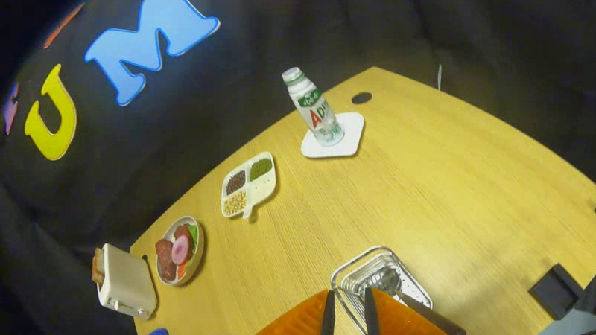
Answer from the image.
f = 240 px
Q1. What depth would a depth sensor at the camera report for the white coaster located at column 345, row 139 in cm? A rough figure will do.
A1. Around 48 centimetres

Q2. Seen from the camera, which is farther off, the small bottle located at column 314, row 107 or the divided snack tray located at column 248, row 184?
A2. The divided snack tray

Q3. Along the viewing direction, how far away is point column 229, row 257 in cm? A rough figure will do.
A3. Around 43 centimetres

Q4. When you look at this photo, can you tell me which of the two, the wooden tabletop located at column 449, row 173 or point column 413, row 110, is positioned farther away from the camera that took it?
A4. Point column 413, row 110

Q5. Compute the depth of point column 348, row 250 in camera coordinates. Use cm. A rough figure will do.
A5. Around 31 centimetres

